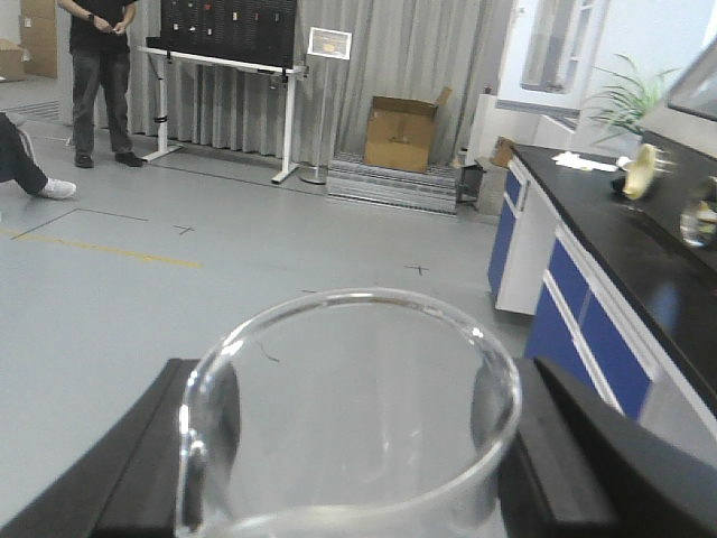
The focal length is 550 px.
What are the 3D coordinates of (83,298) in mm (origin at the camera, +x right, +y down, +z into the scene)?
(-1103, 190, 2247)

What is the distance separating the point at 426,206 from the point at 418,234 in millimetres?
606

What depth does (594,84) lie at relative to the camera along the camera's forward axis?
250.8cm

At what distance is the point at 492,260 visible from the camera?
273.8 cm

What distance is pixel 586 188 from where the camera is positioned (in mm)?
1838

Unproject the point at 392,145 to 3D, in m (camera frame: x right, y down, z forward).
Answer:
(0.271, -0.818, 4.245)

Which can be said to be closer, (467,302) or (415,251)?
(467,302)

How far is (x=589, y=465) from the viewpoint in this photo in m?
0.085

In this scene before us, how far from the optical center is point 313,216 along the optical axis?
3635 mm

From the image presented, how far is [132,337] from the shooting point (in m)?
2.027

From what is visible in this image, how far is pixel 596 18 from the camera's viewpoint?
8.073ft

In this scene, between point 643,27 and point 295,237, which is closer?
point 643,27

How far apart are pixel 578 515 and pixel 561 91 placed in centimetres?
278.3

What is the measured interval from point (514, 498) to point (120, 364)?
198.7 centimetres

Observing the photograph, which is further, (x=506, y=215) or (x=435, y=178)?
(x=435, y=178)

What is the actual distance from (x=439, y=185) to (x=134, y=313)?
264.4 centimetres

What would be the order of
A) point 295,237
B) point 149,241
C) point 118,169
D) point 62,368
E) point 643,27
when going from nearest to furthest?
point 62,368, point 643,27, point 149,241, point 295,237, point 118,169

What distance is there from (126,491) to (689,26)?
9.519 ft

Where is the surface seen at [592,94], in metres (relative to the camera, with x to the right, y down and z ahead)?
(1.063, -0.712, 2.524)

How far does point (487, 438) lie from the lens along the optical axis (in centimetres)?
9.7

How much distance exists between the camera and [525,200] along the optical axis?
2282 mm

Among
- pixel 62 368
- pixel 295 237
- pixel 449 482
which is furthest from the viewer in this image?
pixel 295 237
